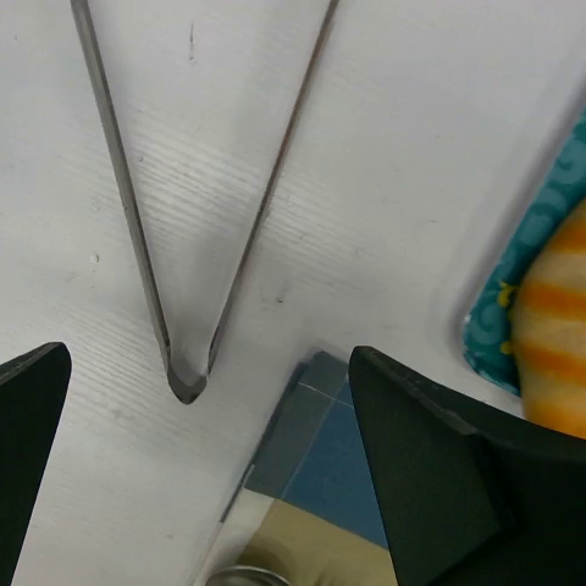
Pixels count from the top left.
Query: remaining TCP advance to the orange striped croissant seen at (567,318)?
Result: Approx. 1.9 inches.
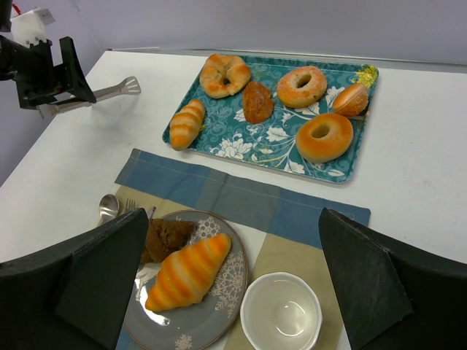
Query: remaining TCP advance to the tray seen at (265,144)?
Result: Approx. 12.3 inches.
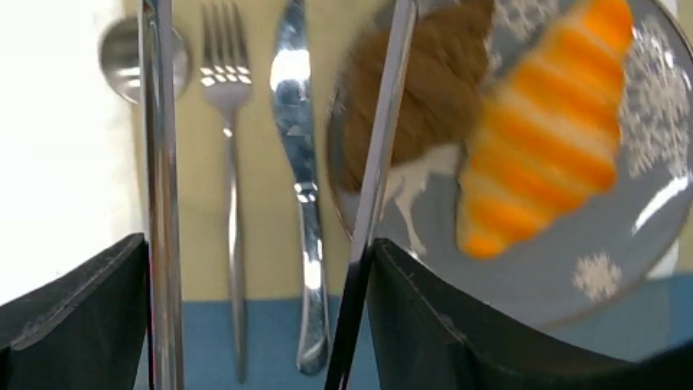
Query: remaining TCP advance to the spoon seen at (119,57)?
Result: Approx. 6.4 inches.
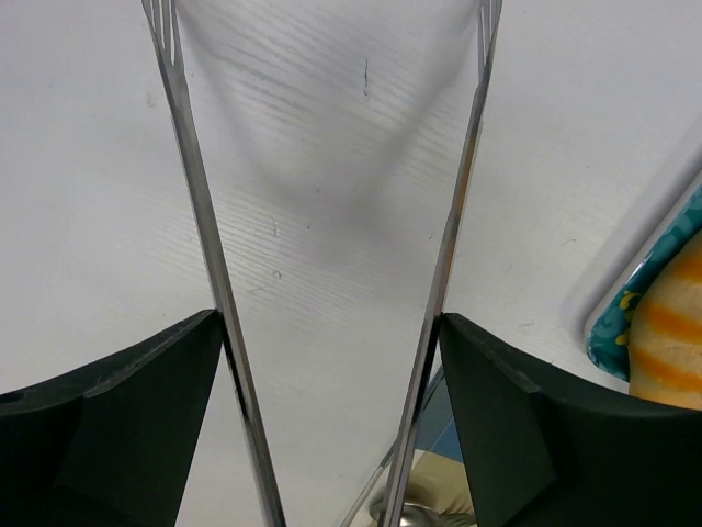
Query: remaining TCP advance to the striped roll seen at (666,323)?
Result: Approx. 1.7 inches.
